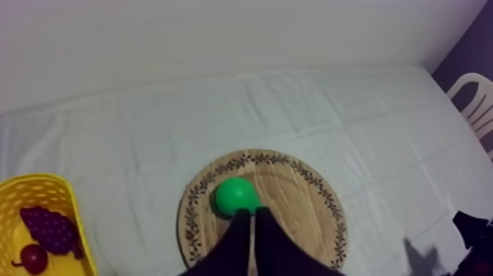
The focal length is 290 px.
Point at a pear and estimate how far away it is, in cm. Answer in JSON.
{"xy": [236, 196], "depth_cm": 46.4}
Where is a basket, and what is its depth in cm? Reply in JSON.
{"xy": [55, 187], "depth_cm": 36.6}
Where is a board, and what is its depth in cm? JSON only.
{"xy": [300, 213], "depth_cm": 51.9}
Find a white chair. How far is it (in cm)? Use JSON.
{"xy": [473, 103], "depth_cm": 88.8}
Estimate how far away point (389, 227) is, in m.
0.54
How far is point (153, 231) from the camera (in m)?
0.47
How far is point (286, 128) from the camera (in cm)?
64.7
